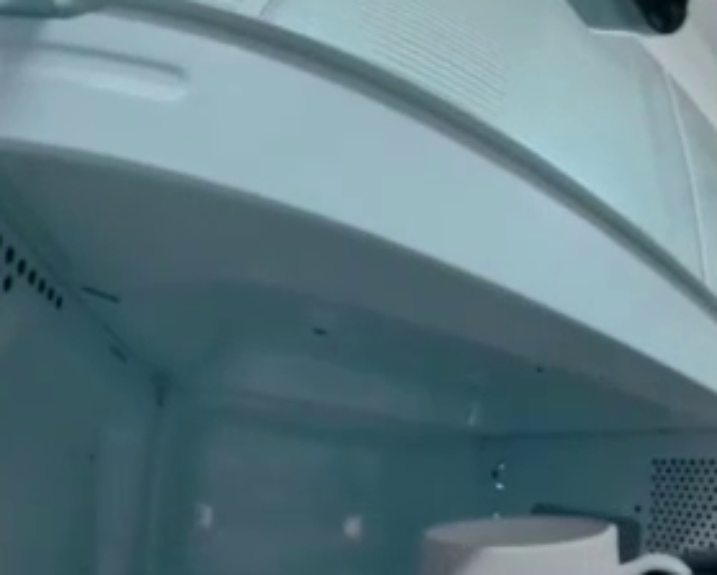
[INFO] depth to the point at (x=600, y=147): 0.897 m.
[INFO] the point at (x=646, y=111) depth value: 1.109 m.
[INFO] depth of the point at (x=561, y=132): 0.844 m.
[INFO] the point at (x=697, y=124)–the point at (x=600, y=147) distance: 1.018 m.
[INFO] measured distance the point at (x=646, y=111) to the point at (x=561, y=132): 0.593 m.
